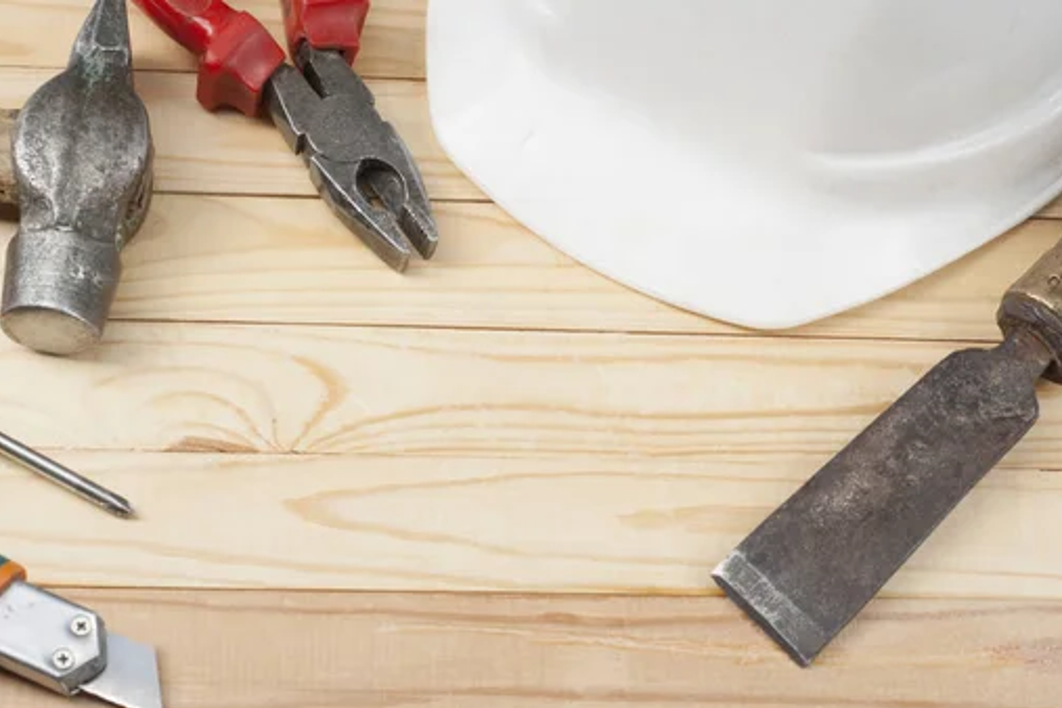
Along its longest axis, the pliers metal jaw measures 0.077 m.
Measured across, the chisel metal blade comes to 0.035 m.
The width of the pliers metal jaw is 0.031 m.
